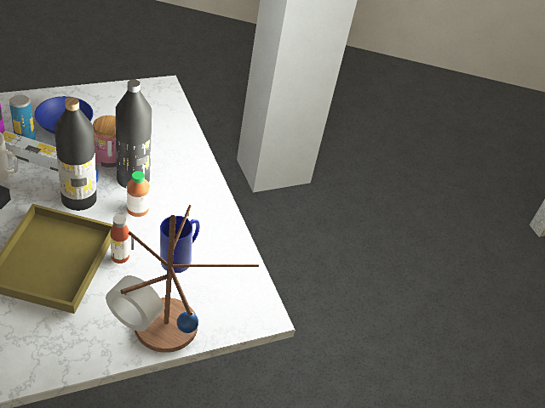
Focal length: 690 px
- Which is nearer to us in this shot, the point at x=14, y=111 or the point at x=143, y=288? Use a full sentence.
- The nearer to the camera, of the point at x=14, y=111 and the point at x=143, y=288, is the point at x=143, y=288.
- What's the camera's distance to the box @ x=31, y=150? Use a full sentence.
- Measured from the camera, the box @ x=31, y=150 is 1.79 m away.
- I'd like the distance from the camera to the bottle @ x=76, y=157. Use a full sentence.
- The z-distance from the camera to the bottle @ x=76, y=157 is 1.61 m.
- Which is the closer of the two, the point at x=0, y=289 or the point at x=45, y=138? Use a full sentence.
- Comparing the point at x=0, y=289 with the point at x=45, y=138, the nearer to the camera is the point at x=0, y=289.
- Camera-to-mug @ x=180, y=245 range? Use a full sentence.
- The mug @ x=180, y=245 is at a depth of 1.43 m.
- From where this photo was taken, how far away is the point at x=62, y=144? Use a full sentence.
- From the viewpoint of this photo, the point at x=62, y=144 is 1.58 m away.
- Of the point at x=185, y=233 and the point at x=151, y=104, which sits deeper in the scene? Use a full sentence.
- Comparing the point at x=151, y=104 and the point at x=185, y=233, the more distant object is the point at x=151, y=104.
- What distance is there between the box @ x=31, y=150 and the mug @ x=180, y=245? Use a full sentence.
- The direct distance between the box @ x=31, y=150 and the mug @ x=180, y=245 works out to 0.61 m.
